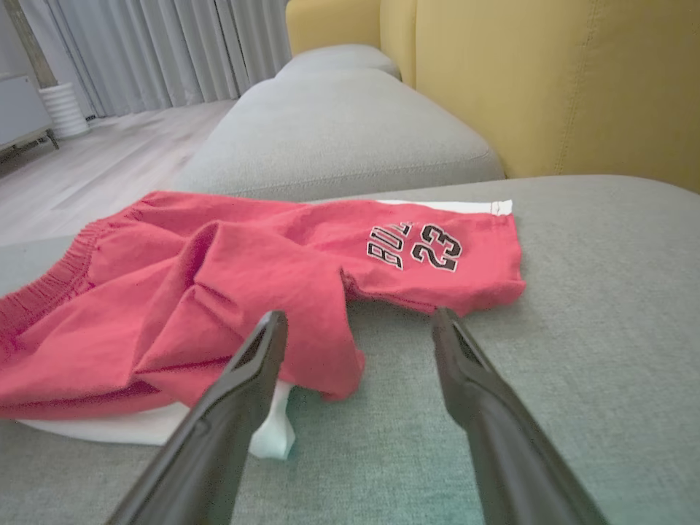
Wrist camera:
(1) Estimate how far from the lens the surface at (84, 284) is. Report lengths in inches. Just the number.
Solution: 8.4
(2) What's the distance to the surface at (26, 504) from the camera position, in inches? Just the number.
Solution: 5.5
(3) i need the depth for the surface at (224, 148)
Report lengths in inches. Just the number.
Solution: 25.6
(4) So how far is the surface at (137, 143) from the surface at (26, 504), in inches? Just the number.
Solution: 105.2
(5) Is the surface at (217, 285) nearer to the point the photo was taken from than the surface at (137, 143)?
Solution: yes
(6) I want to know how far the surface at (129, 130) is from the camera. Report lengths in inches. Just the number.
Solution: 107.9
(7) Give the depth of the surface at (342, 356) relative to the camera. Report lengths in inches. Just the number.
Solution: 5.7
